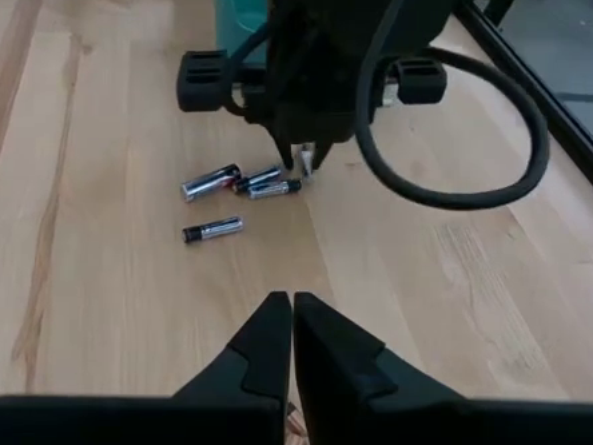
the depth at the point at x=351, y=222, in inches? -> The point at x=351, y=222 sits about 13.7 inches away.
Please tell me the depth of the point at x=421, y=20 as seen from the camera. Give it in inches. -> I'd estimate 7.7 inches.
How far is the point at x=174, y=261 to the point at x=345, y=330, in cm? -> I'd say 22.7 centimetres.
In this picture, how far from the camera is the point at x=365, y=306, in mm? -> The point at x=365, y=306 sits about 303 millimetres away.
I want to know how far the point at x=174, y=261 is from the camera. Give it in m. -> Somewhere near 0.288 metres.
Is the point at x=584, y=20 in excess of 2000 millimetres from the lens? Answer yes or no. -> Yes.
